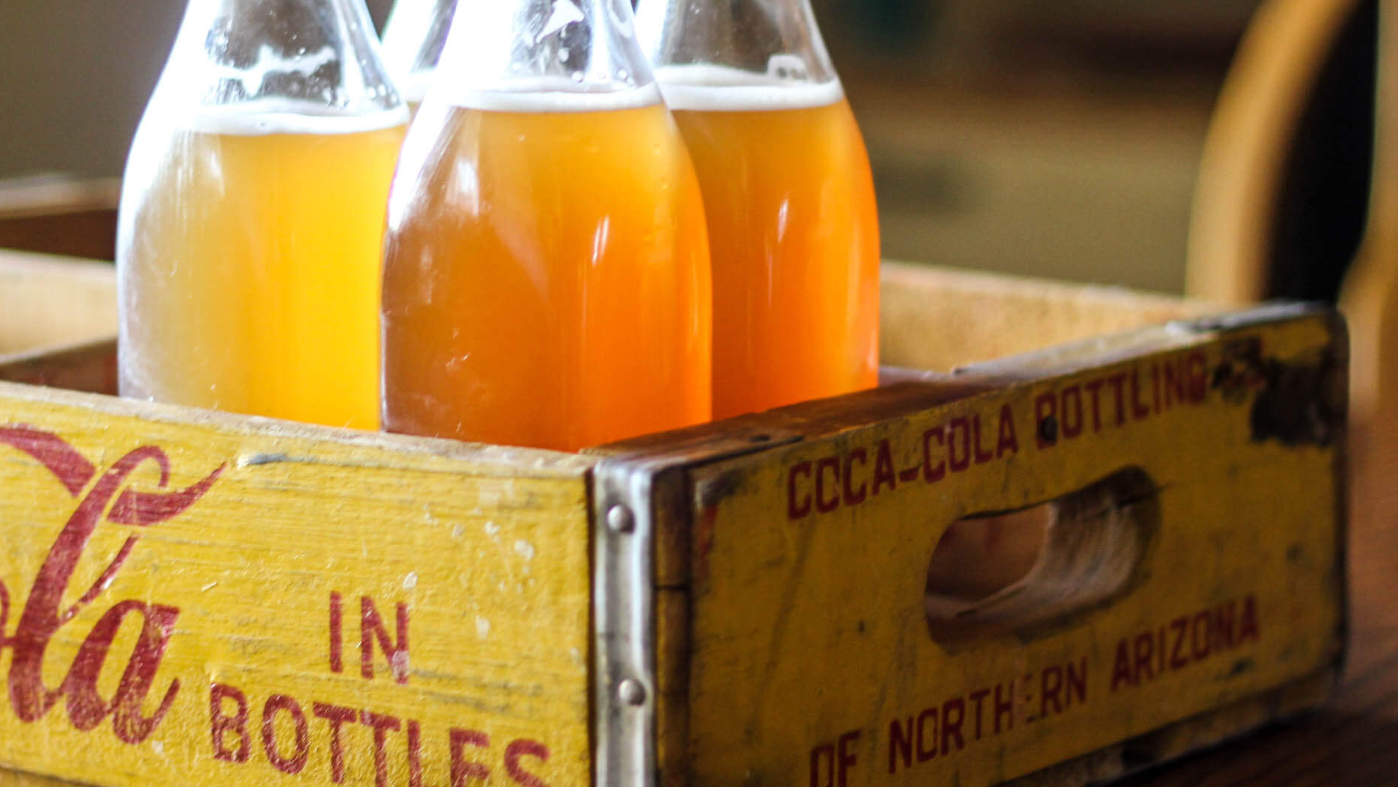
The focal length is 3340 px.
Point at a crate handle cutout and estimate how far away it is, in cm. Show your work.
Location: (1040, 561)
Edges: (924, 615), (1158, 509)
Size in the image = √((1158 − 924)² + (615 − 509)²) = 257 px
Real size ≈ 6.5 cm
Depth = focal length × real size / size in the image = 3340 × 6.5 / 257 = 84.5 cm
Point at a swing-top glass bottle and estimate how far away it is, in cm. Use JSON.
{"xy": [547, 113], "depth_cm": 79.3}
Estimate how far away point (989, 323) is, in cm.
100.4
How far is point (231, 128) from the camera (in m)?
0.848
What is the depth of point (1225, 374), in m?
0.863
